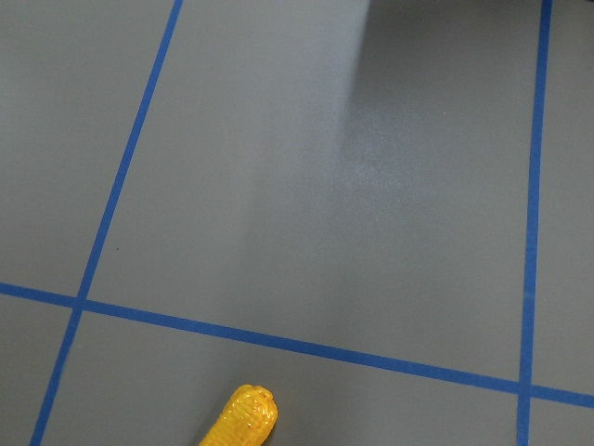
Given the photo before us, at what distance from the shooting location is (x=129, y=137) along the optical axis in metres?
0.447

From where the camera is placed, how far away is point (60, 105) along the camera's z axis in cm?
46.3

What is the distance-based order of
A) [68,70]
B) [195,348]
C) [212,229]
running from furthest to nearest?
[68,70] → [212,229] → [195,348]

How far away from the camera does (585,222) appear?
389 mm

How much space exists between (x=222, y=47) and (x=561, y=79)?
35.1 cm

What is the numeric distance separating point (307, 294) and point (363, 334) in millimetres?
61

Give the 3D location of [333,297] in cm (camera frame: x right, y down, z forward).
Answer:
(3.3, 6.9, 38.8)

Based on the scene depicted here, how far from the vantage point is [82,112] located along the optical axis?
459 mm

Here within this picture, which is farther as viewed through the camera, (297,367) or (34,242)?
(34,242)

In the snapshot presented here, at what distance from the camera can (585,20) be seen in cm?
44.1

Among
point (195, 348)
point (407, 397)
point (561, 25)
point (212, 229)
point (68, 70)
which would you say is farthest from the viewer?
point (68, 70)

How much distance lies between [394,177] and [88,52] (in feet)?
1.200

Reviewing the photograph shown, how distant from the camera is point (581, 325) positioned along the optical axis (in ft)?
1.201

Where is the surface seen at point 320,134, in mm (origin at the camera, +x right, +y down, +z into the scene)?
(24, -88, 431)

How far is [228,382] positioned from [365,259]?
163 mm

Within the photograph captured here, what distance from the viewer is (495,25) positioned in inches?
17.63

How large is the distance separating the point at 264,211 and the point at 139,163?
140 mm

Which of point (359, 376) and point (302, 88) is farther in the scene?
point (302, 88)

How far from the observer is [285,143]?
16.99 inches

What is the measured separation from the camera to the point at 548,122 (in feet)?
1.365

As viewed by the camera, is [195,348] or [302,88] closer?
[195,348]

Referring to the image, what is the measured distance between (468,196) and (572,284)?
0.382 feet

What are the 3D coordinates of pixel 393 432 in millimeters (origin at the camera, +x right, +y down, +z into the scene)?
(80, 175, 355)
